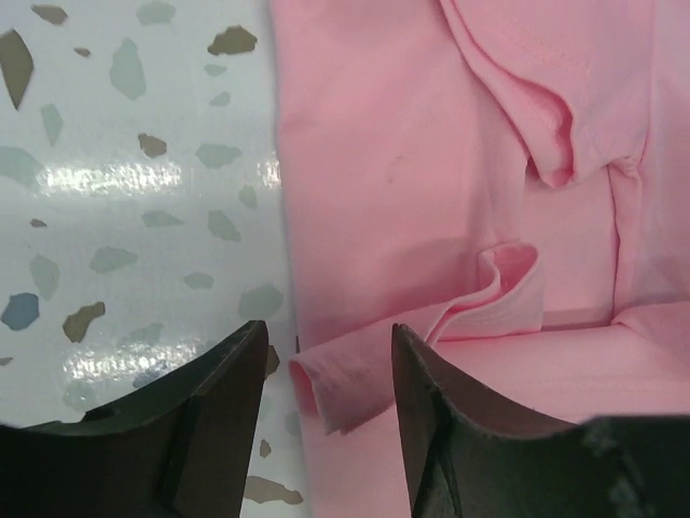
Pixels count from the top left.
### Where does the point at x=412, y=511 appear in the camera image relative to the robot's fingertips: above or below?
below

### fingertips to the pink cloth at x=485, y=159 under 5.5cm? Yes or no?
no

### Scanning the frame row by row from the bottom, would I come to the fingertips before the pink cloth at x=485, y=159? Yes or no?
yes

